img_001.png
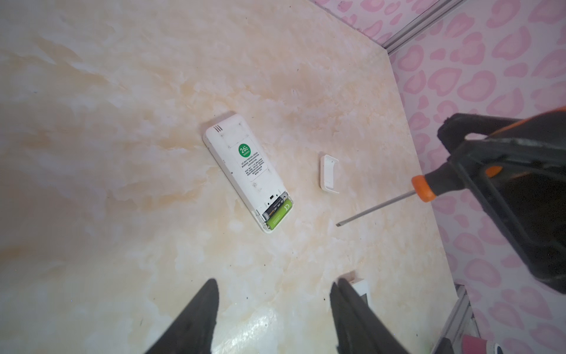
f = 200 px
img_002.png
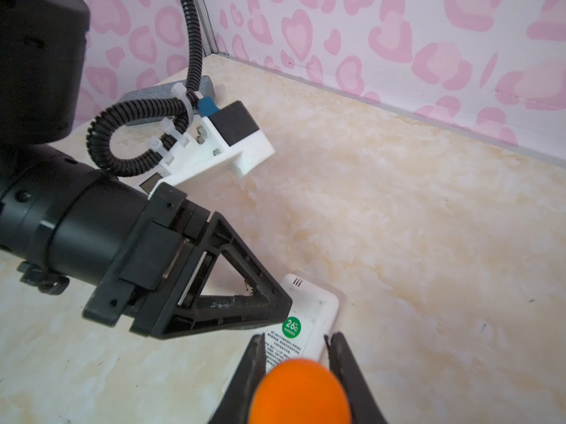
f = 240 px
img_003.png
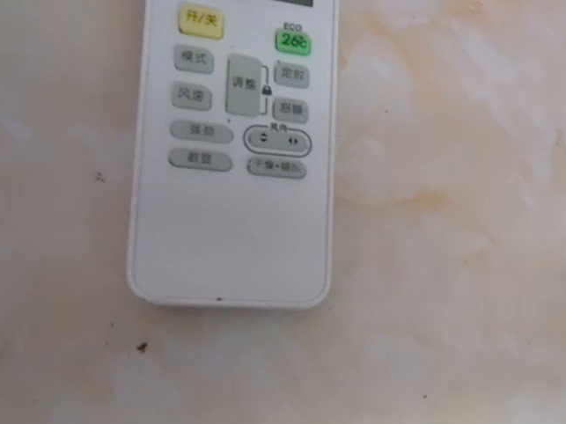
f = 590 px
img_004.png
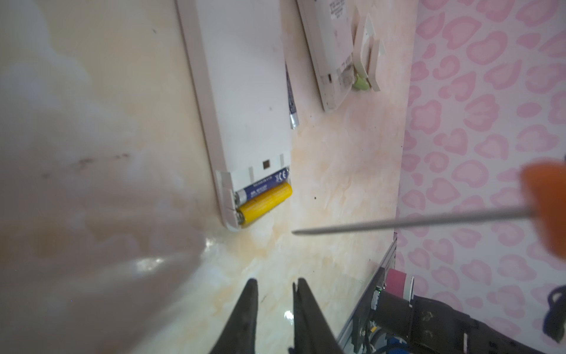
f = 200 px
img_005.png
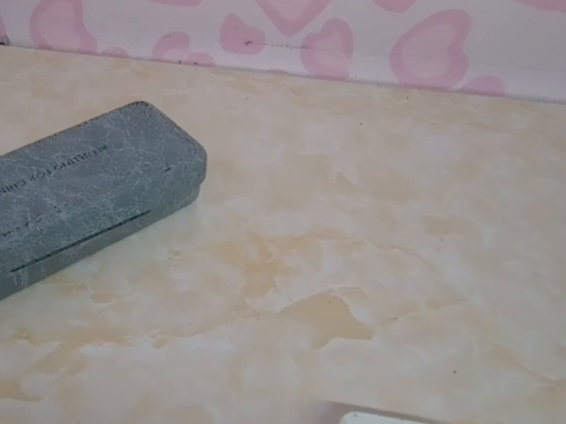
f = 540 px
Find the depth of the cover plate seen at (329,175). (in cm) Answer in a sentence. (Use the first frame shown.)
In camera coordinates, the cover plate seen at (329,175) has a depth of 32.2 cm.
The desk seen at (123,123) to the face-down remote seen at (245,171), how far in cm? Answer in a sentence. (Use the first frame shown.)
The Euclidean distance from the desk seen at (123,123) to the face-down remote seen at (245,171) measures 11.8 cm.
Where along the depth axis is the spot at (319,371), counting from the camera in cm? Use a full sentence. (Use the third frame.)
The camera's distance to the spot at (319,371) comes out to 19.0 cm.
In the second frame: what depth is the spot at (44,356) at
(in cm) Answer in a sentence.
From where the picture was taken, the spot at (44,356) is about 22.3 cm away.
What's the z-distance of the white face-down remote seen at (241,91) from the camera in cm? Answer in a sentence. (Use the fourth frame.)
Relative to the camera, the white face-down remote seen at (241,91) sits at a depth of 9.4 cm.
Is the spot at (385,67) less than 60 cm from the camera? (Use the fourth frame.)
Yes
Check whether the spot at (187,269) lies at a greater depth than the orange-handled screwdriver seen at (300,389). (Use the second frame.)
Yes
